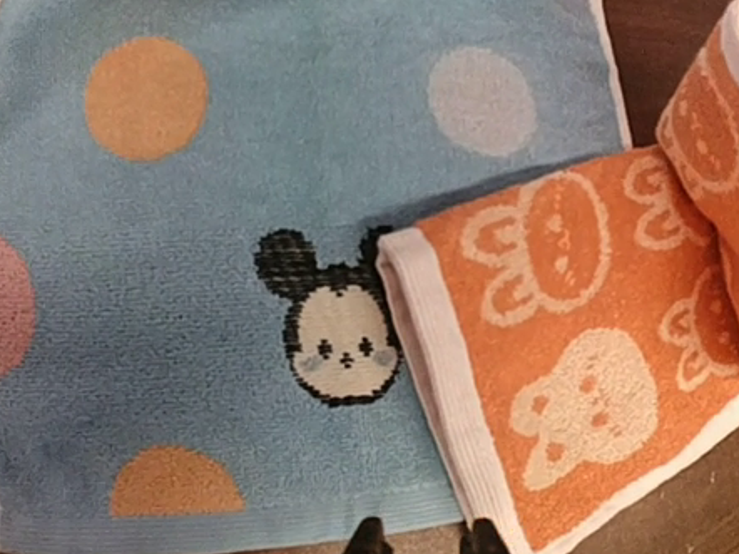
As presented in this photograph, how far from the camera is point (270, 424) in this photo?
6.69 inches

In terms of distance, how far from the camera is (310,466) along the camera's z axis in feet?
0.559

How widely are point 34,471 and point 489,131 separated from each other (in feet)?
0.645

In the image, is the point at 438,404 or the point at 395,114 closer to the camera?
the point at 438,404

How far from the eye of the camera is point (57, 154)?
166 millimetres

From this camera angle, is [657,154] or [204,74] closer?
[204,74]

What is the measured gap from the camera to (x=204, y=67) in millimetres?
181

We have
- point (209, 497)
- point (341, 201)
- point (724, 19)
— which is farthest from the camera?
point (341, 201)

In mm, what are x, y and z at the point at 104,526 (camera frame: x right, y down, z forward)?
(-84, 78, 153)

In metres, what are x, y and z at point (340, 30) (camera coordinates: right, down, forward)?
(-0.012, -0.090, 0.193)

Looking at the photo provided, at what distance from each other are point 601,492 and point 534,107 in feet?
0.486

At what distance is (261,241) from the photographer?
17.7 cm

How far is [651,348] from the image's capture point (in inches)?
7.68

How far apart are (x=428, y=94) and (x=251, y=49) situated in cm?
6.6

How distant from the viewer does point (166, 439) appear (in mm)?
162

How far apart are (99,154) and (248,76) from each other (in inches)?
2.27

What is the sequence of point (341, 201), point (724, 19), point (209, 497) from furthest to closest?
point (341, 201), point (209, 497), point (724, 19)

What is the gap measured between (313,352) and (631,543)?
14.8 cm

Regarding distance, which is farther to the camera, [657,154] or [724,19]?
[657,154]

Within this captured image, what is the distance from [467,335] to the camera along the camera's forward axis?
0.167m

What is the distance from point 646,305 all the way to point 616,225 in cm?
3.3

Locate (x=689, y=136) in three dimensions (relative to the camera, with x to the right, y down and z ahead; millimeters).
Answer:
(108, -47, 165)

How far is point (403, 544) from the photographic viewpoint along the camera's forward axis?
0.176m
